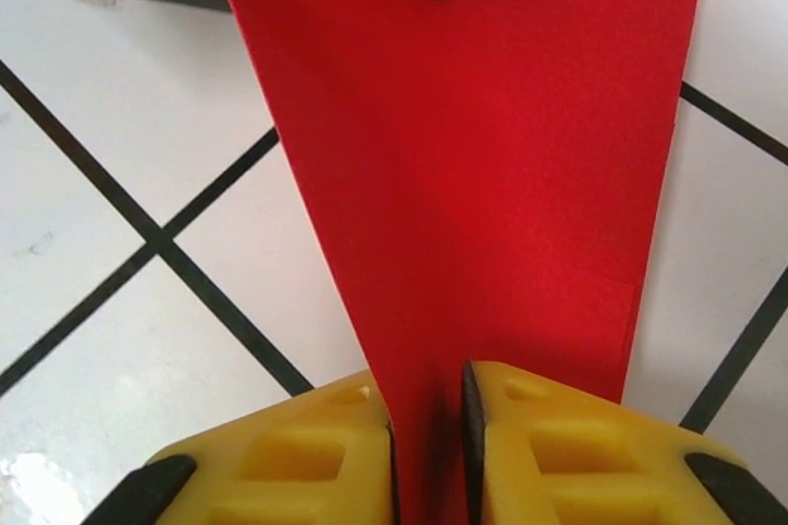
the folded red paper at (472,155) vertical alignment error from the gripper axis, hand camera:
Up 0.9 inches
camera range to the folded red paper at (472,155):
4.7 inches
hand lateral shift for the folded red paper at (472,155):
Right 0.3 inches
